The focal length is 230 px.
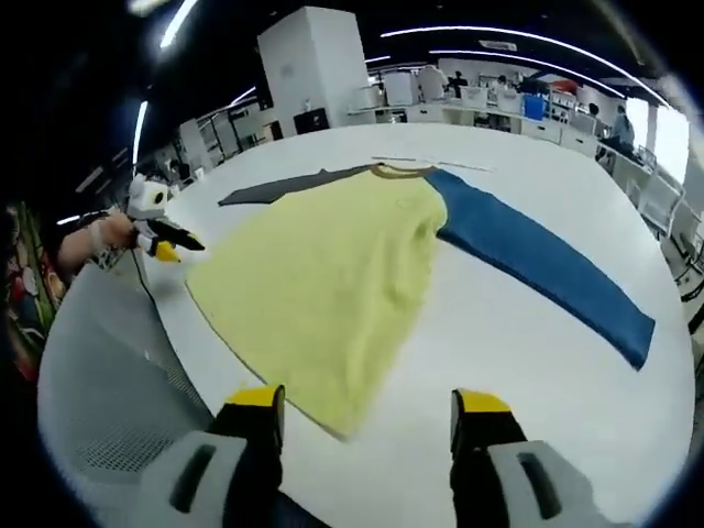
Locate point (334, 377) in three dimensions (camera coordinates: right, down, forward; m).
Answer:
(-0.022, 0.074, 0.166)

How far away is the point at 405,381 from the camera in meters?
0.155

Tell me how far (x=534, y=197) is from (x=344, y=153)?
537mm

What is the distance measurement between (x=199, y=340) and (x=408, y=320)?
9.21 inches

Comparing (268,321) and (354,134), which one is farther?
(354,134)

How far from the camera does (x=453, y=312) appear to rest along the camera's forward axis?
0.618 feet

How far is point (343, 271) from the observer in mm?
249

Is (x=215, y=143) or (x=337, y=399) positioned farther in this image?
(x=215, y=143)

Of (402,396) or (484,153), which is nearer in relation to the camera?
(402,396)

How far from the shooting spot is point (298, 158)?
711 mm

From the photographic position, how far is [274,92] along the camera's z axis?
7.479 feet

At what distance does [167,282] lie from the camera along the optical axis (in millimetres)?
328

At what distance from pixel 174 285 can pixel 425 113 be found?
2.480m

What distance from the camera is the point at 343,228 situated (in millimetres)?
309

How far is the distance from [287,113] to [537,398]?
3580mm

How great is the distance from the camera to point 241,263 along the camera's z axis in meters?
0.303

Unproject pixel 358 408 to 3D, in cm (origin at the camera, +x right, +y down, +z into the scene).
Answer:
(-0.4, 9.0, 14.6)
